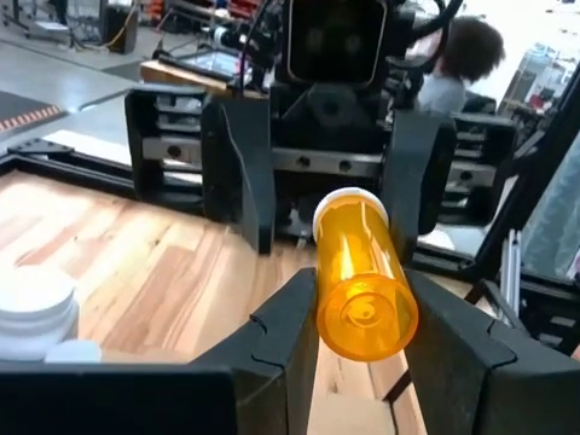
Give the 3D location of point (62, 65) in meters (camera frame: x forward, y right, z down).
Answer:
(4.344, -2.372, -1.590)

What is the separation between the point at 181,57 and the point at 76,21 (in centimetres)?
431.4

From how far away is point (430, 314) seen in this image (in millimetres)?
77

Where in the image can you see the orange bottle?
[361,284]

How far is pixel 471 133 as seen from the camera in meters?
0.192

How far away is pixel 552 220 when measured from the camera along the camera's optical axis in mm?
2470

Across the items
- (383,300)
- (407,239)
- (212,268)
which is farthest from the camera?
(212,268)

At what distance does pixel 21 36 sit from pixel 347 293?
610.9 cm

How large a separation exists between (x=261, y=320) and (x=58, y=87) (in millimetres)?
4345

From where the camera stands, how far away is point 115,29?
5.225 metres

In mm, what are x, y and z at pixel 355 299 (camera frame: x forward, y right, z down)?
(85, 15, 18)

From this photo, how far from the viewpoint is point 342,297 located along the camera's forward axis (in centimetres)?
8.5

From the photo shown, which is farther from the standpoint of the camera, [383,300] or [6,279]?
[6,279]

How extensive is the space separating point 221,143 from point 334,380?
0.985 ft

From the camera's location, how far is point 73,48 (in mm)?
4989

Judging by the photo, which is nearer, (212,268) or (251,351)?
(251,351)

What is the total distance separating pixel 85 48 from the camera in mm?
5143

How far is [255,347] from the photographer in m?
0.064
